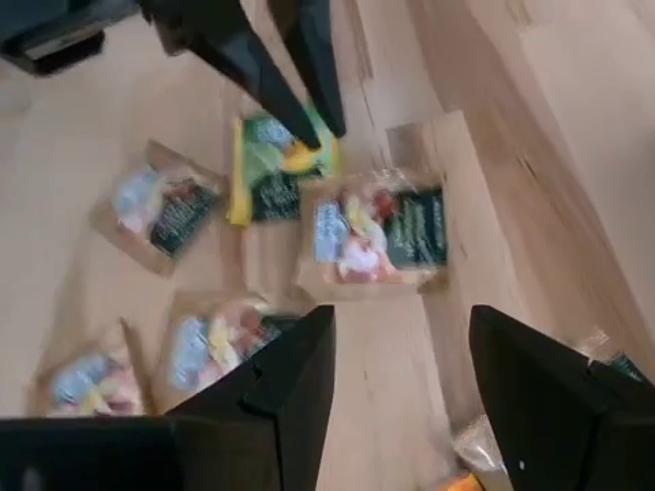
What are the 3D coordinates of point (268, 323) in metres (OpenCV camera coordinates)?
(-0.028, 0.038, 0.218)

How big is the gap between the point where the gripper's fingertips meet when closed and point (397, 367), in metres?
0.092

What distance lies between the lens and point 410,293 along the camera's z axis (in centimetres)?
20.4

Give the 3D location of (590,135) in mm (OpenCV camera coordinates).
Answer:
(133, -56, 210)

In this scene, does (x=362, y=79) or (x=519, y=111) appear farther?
(x=362, y=79)

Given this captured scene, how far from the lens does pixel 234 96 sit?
29.6 cm

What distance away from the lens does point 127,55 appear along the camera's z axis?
0.351 metres

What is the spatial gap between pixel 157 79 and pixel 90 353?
0.196 m

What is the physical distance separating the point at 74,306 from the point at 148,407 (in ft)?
0.277

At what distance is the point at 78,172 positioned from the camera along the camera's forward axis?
1.013ft

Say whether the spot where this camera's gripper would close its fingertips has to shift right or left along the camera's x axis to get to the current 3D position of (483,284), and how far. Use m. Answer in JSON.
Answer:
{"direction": "right", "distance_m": 0.051}

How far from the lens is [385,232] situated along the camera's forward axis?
217mm

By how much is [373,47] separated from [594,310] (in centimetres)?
20.4

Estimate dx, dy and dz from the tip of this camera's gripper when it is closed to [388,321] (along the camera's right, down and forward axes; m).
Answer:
(0.008, 0.016, 0.094)

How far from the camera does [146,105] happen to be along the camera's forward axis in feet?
1.043

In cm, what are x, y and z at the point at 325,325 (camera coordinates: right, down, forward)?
(0.0, 1.6, 9.2)

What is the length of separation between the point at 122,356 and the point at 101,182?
0.125m

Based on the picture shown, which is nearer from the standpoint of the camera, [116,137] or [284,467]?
[284,467]

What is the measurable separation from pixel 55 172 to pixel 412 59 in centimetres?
25.0

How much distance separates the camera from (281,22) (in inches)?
7.54

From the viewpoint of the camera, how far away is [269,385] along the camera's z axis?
6.6 centimetres

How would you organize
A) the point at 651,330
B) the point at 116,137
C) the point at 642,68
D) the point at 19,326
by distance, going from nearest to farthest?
1. the point at 651,330
2. the point at 642,68
3. the point at 19,326
4. the point at 116,137

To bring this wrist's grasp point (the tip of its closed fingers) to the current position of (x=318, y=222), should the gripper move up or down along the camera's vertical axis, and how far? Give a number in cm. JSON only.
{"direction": "up", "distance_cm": 3.0}

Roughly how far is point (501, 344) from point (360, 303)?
12.8cm

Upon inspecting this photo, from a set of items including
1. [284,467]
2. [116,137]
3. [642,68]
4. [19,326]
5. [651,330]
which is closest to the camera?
[284,467]

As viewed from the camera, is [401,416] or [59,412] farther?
[59,412]

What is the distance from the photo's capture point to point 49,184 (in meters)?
0.312
